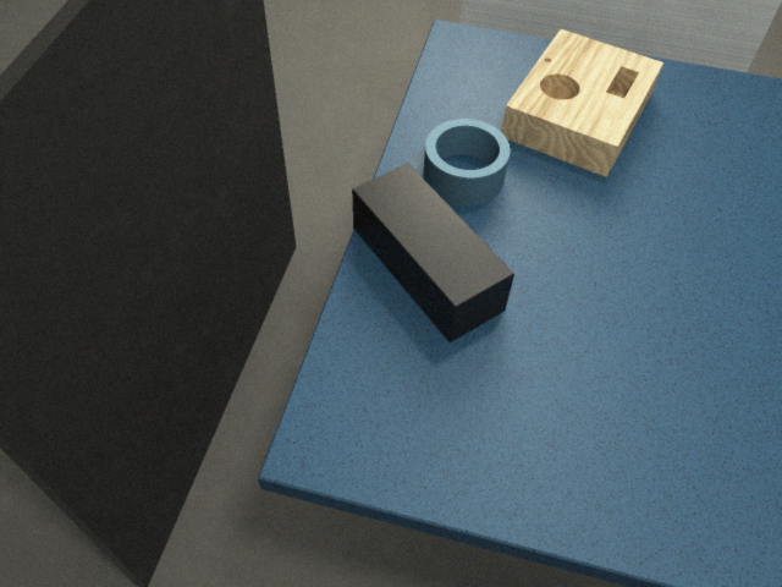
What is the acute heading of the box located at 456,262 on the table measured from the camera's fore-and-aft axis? 36 deg
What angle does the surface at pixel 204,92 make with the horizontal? 90 deg
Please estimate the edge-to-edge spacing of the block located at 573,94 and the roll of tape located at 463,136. 0.039 meters
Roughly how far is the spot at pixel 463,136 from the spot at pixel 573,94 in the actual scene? 0.169 meters
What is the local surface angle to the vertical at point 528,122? 0 deg
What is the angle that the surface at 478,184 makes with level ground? 90 deg
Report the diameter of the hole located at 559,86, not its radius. 0.051 meters
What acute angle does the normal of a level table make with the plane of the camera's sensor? 54 deg
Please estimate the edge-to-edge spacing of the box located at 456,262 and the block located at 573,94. 0.171 meters
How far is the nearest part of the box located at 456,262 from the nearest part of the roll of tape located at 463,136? 0.035 meters
